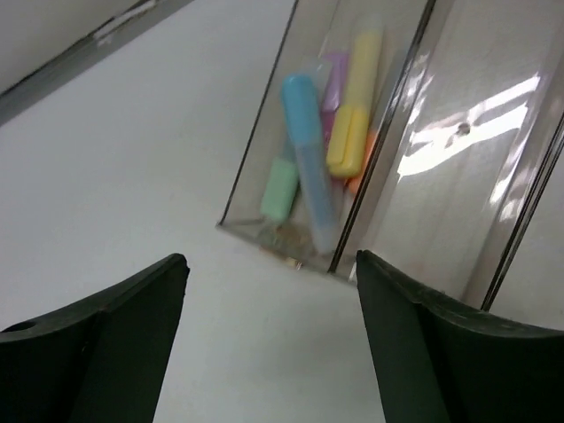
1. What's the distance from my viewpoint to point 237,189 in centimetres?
Approximately 29.8 centimetres.
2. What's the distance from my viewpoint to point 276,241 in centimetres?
Approximately 28.2 centimetres.
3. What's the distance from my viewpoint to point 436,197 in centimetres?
Approximately 23.4 centimetres.
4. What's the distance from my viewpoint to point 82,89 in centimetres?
Approximately 37.4 centimetres.
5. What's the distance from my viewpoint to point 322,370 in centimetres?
Approximately 26.5 centimetres.
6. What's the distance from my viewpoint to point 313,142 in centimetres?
Approximately 22.7 centimetres.
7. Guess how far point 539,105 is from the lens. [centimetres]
Approximately 21.3 centimetres.
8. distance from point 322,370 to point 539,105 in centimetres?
Approximately 23.1 centimetres.
